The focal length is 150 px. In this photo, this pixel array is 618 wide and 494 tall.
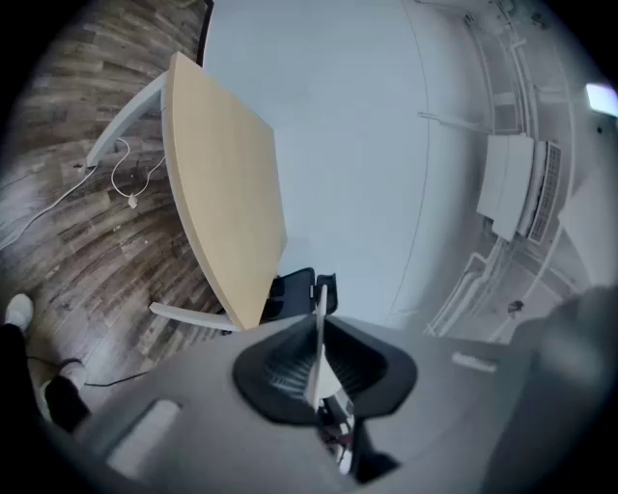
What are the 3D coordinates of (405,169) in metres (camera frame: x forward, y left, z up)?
(1.221, -0.934, 0.782)

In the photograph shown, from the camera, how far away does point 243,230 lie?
614mm

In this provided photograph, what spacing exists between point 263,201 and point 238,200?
29.5cm

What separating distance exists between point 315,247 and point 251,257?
2.898 ft

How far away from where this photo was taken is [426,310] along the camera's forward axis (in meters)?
2.079

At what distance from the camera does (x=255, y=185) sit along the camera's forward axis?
2.422ft

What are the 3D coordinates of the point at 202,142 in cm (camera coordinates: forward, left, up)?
(31.9, 33.0, 31.4)

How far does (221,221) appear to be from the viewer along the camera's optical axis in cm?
45.7

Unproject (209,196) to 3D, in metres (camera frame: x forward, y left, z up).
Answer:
(0.387, 0.323, 0.158)

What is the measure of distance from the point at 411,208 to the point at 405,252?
0.522 meters

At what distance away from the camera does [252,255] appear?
2.266 ft

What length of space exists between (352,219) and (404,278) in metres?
1.152

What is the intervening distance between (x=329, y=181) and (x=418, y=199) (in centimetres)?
101.4

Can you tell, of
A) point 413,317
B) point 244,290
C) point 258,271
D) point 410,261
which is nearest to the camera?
point 244,290

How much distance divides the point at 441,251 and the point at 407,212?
91.0cm

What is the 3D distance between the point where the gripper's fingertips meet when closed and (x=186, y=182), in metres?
0.440

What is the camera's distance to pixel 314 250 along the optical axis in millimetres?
1511

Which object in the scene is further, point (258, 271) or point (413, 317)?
point (413, 317)

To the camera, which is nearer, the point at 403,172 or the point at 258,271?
the point at 258,271

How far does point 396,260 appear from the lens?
161.2 cm

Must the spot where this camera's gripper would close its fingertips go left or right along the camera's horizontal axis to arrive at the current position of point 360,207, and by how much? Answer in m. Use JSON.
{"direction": "right", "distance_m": 0.465}

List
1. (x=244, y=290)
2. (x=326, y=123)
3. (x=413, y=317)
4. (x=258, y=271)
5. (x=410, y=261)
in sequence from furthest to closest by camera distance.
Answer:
1. (x=413, y=317)
2. (x=410, y=261)
3. (x=326, y=123)
4. (x=258, y=271)
5. (x=244, y=290)

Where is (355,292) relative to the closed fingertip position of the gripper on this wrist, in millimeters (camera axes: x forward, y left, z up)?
(1663, -548, -539)

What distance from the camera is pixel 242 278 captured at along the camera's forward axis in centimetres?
57.8

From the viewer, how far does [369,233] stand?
1464 mm

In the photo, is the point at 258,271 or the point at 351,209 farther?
the point at 351,209

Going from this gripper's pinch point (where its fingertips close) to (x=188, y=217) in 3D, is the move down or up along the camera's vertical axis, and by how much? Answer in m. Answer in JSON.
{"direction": "up", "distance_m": 0.131}
